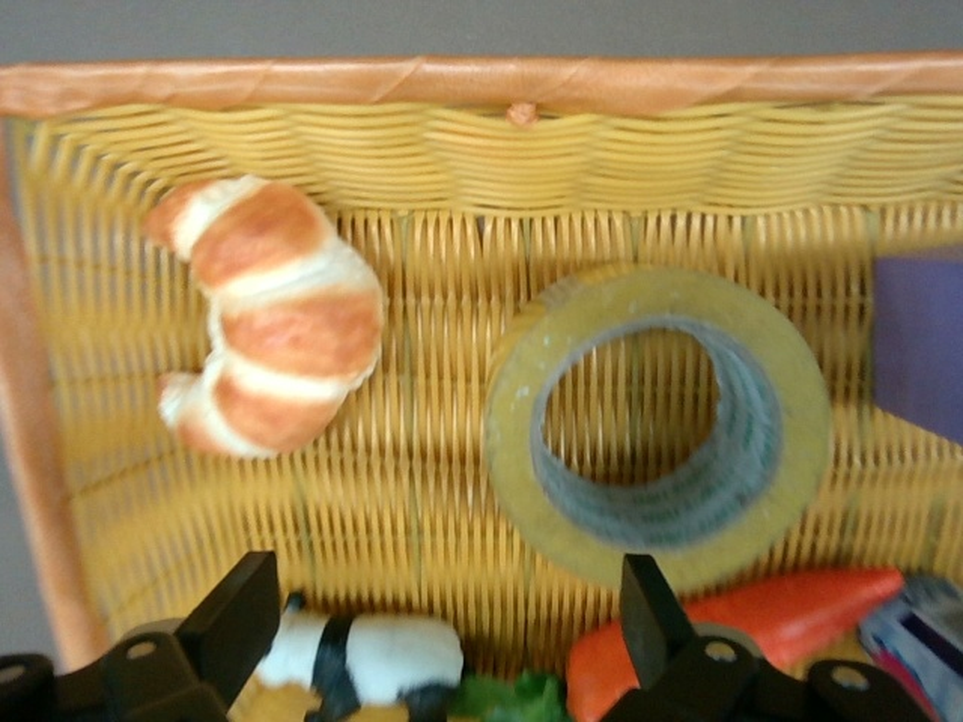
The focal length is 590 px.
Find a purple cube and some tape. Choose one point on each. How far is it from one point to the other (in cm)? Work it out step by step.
Purple cube: pixel (918, 345), depth ≈ 20.2 cm
Tape: pixel (658, 424), depth ≈ 24.0 cm
Gap in the image plane ≈ 8.7 cm
Depth gap = 24.0 - 20.2 = 3.8 cm
Total distance = √(gap in the image plane² + depth gap²) = √(8.7² + 3.8²) = 9.5 cm
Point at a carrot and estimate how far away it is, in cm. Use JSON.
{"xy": [804, 605], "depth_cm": 23.2}
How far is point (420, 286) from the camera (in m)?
0.229
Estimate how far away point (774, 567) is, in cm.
25.1
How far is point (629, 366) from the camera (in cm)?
23.6
